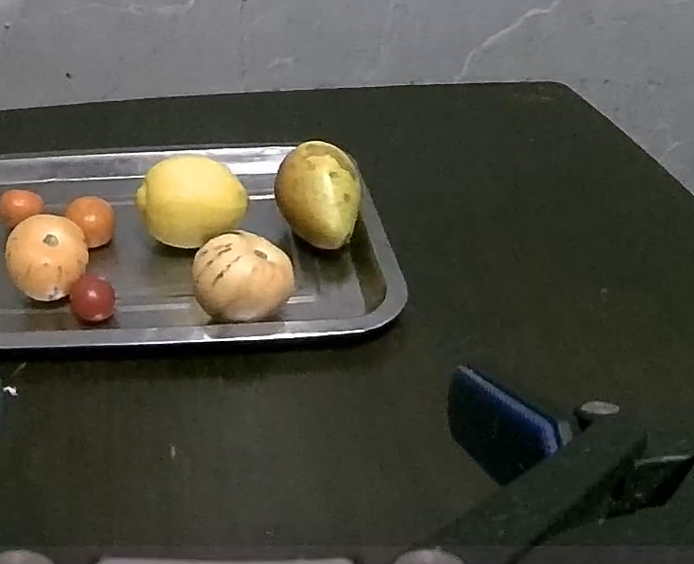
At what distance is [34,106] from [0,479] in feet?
1.286

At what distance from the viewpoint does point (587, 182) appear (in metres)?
0.479

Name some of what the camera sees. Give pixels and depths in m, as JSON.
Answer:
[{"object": "yellow lemon", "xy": [191, 200], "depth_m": 0.363}, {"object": "greenish pear", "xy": [318, 196], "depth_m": 0.375}, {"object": "dark table", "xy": [550, 279], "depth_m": 0.388}]

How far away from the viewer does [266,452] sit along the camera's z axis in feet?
0.932

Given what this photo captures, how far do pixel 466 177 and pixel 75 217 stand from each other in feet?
0.865

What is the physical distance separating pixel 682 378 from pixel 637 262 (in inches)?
3.85

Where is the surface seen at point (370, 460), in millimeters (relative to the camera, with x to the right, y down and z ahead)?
(11, 75, 286)

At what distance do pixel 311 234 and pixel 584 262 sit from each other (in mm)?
166

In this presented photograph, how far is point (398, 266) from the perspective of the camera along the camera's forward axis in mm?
369

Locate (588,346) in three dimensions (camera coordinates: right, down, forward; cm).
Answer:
(12.5, 3.5, 34.4)

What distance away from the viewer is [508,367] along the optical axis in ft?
1.091

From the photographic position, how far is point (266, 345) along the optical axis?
334 mm

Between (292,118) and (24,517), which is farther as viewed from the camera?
(292,118)

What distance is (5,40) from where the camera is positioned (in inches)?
19.74

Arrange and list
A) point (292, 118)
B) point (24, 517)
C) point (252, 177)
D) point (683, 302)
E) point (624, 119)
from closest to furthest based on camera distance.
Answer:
point (24, 517) < point (683, 302) < point (252, 177) < point (292, 118) < point (624, 119)

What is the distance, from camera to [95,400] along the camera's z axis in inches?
11.70

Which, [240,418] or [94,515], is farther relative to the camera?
[240,418]

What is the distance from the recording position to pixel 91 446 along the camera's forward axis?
10.88 inches
